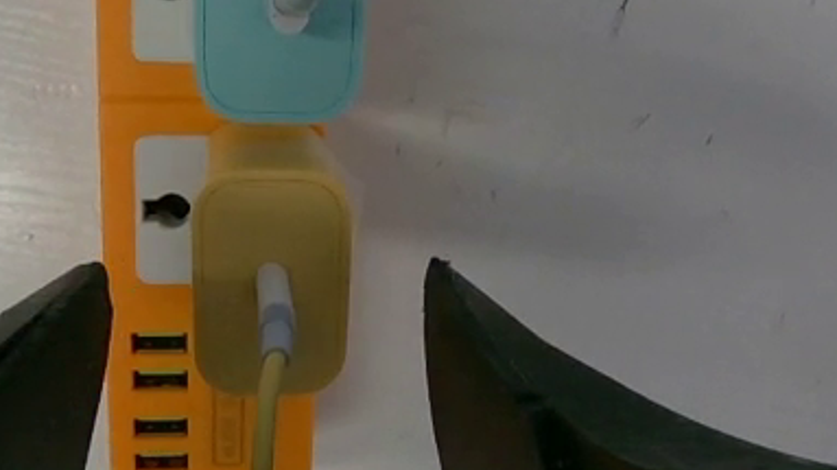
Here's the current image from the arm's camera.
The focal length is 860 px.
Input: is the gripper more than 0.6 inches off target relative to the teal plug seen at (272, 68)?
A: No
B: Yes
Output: B
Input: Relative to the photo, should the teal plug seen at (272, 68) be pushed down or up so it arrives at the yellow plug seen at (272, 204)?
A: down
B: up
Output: A
